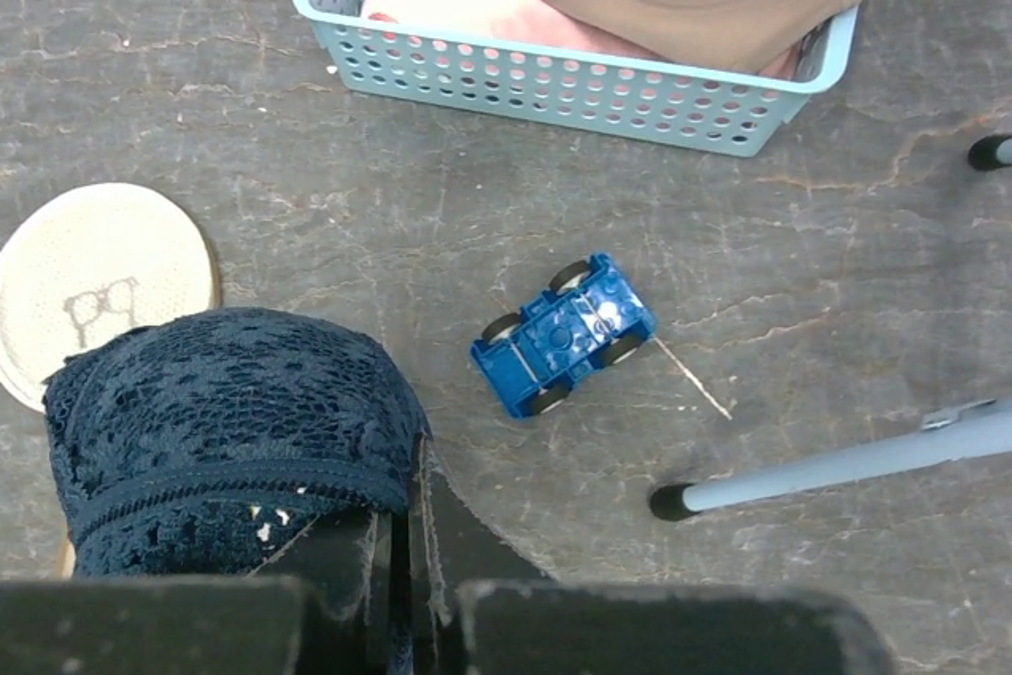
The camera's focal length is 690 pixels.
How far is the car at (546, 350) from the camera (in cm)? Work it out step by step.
Physical size ≈ 9.6 cm
Edge pixels: (493, 390), (631, 286)
Size in pixels = √((631 - 493)² + (390 - 286)²) = 173 px
Distance = focal length × physical size / size in pixels = 690 × 9.6 / 173 = 38.3 cm
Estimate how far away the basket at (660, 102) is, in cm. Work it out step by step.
Physical size ≈ 28.2 cm
Edge pixels: (338, 70), (834, 83)
Size in pixels = √((834 - 338)² + (83 - 70)²) = 496 px
Distance = focal length × physical size / size in pixels = 690 × 28.2 / 496 = 39.2 cm
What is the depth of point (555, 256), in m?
0.42
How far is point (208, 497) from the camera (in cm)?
10.7
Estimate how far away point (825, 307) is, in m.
0.40
